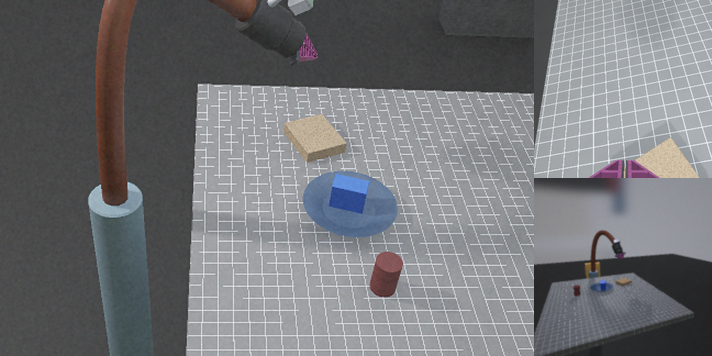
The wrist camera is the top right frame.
**Tell me: pixel (612, 96) or the box at (674, 171), which is nearer the camera? Tell me briefly.**
Should be the box at (674, 171).

**Need depth of pixel (588, 138) from the camera. No need to be exact. Tell me briefly.**
351 millimeters or so.

**At what distance from the camera does pixel (654, 54) appear? No need to be exact. Tell me briefly.**
That's 410 millimeters.

**Camera distance of pixel (621, 120)? No need to be exact. Tell me briefly.**
It's about 353 millimeters away.

